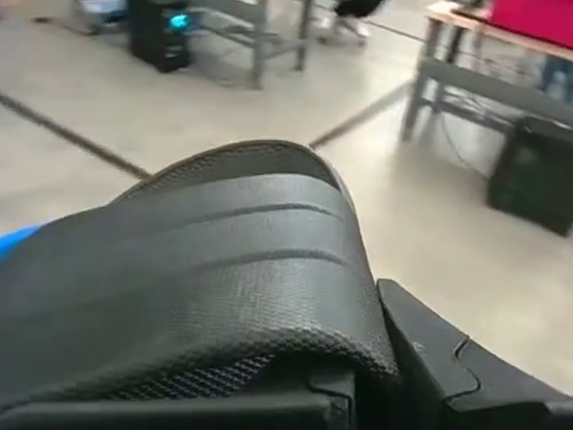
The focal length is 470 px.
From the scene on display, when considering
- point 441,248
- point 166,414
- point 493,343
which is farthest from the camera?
point 441,248

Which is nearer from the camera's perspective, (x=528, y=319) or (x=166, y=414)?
(x=166, y=414)

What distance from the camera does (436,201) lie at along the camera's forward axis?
2558mm

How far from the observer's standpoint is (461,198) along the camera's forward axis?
8.542ft

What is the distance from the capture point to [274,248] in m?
0.091

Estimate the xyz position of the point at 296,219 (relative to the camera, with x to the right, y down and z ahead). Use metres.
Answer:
(0.002, 0.001, 0.101)

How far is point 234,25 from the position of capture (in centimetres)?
350.2

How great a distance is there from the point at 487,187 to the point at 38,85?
2825mm

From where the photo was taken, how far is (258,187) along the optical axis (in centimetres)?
11.4

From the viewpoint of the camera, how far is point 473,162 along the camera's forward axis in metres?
2.885

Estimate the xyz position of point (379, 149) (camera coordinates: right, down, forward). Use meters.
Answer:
(0.589, -0.410, 2.944)

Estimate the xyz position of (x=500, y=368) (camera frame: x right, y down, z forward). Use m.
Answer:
(0.030, 0.022, 0.064)

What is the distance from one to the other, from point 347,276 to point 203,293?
0.086 feet

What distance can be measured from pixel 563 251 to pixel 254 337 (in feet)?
8.734

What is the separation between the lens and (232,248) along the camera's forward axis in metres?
0.094

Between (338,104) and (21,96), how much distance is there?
2.003 m

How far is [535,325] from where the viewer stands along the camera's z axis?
6.254ft

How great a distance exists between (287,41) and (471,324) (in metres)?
2.544

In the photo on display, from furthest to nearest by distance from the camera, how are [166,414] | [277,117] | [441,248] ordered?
[277,117] → [441,248] → [166,414]

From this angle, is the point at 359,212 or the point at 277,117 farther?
the point at 277,117

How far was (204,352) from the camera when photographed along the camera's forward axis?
0.239 feet

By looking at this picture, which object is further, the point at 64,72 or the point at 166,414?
the point at 64,72

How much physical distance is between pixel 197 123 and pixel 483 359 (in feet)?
9.846
